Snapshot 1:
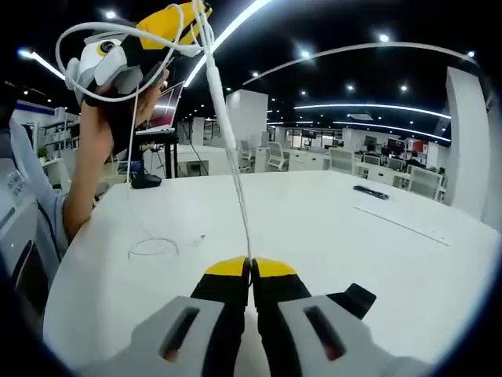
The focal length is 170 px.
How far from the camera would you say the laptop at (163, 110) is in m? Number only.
0.69
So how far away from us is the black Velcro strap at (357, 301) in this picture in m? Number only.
0.10
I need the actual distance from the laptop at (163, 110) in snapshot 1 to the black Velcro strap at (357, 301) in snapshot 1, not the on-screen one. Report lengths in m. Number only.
0.93
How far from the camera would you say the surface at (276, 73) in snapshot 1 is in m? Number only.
3.51
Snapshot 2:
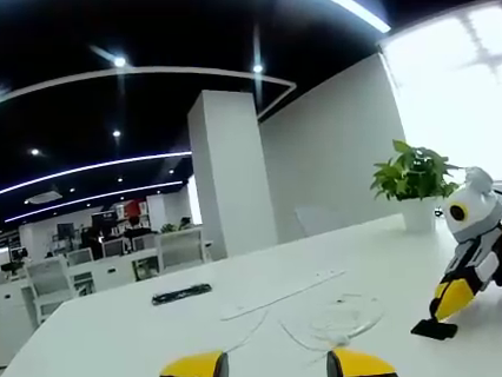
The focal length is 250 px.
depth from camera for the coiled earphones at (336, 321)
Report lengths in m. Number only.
0.29
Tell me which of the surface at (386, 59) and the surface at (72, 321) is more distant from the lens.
surface at (386, 59)
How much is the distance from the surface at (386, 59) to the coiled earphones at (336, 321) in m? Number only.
2.91
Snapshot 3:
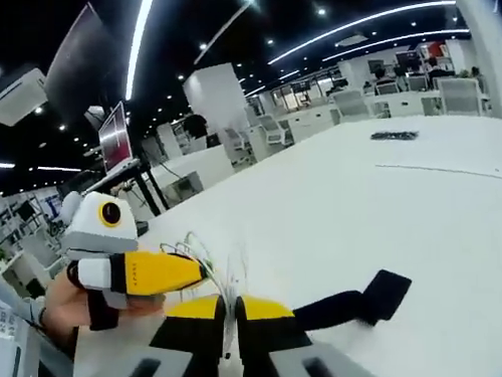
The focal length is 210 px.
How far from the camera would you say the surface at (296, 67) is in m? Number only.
5.42
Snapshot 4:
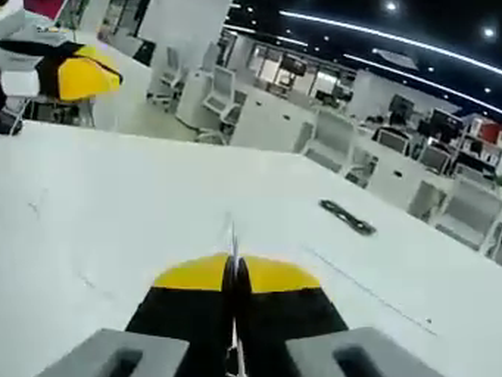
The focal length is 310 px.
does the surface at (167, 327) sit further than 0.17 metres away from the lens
No.
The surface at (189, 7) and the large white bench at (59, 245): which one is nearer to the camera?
large white bench at (59, 245)
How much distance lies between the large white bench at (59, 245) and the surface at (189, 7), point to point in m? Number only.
4.84
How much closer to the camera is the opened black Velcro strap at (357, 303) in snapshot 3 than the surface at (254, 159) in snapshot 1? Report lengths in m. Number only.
4.14
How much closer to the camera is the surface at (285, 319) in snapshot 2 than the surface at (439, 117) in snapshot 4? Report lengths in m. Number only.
3.92
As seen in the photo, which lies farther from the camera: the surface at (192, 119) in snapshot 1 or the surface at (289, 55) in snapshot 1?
surface at (192, 119) in snapshot 1
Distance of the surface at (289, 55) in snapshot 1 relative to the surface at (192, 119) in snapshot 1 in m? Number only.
3.84
